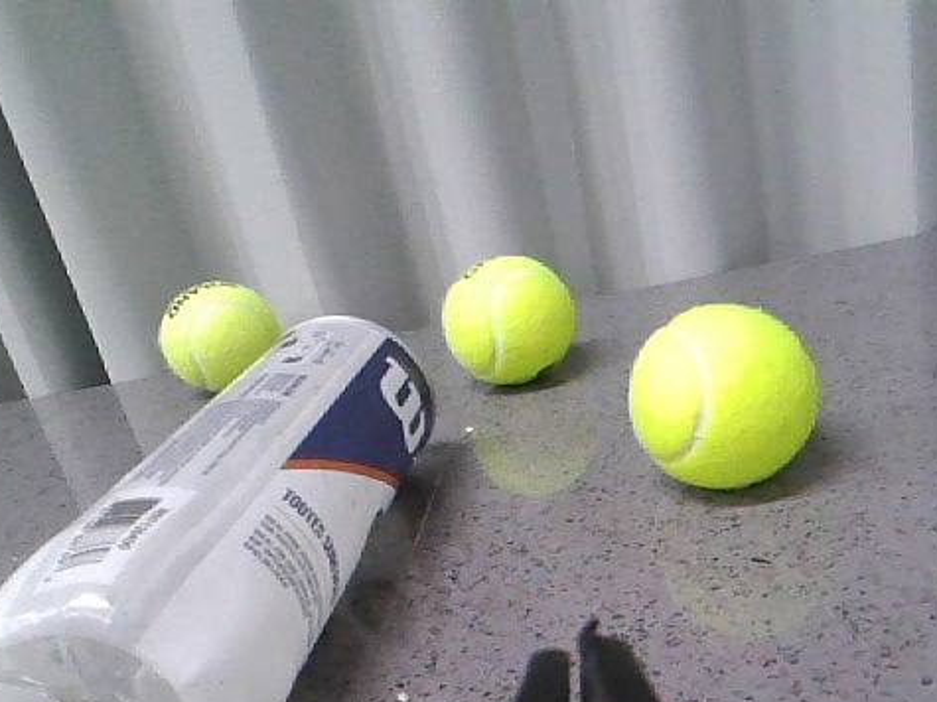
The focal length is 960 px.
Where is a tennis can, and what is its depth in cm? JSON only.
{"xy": [216, 541], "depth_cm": 25.3}
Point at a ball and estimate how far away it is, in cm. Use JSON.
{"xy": [724, 395], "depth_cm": 31.5}
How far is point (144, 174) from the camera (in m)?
0.646
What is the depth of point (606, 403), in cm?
45.3
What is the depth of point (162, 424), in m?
0.573
